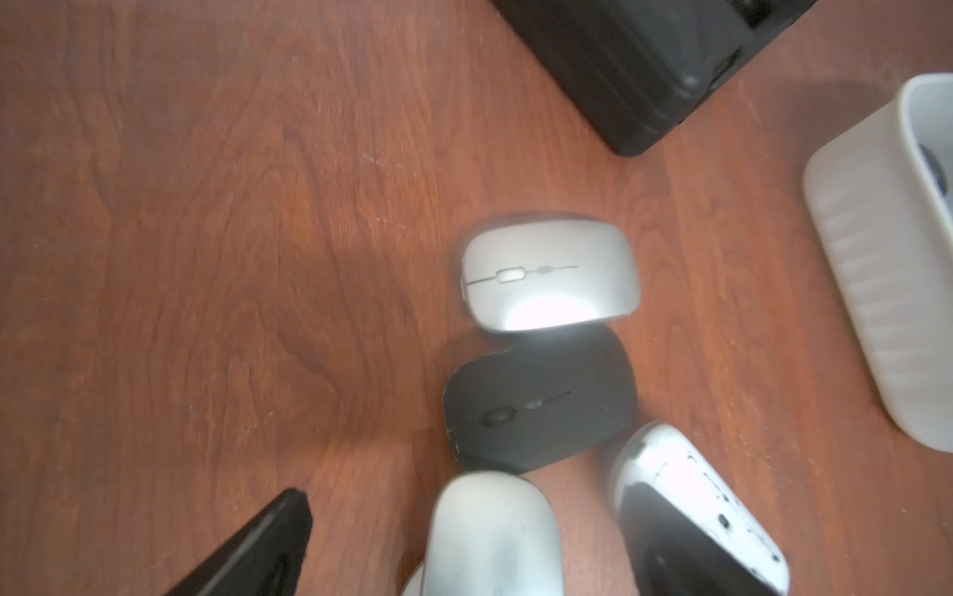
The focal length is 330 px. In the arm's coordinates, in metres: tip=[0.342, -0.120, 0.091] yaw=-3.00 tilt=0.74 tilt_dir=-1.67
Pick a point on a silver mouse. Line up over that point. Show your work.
Silver mouse: pixel (494, 551)
Going straight down, the gripper lands at: (436, 451)
Error right in the image ≈ 0.019 m
Error up in the image ≈ -0.030 m
Image right, in the arm's axes = (cos(yaw), sin(yaw)) = (cos(-3.00), sin(-3.00)) = (-0.990, -0.141)
Image up, in the arm's axes = (-sin(yaw), cos(yaw)) = (0.141, -0.990)
Move = error right * image right + error up * image up = 0.019 * (-0.990, -0.141) + (-0.030) * (0.141, -0.990) = (-0.023, 0.027) m
Target = tip + move = (0.342, -0.120) + (-0.023, 0.027) = (0.319, -0.093) m
Length of the move = sqrt((-0.023)^2 + 0.027^2) = 0.035 m
Lined up already (within 0.02 m)? 0.035 >= 0.02, so no
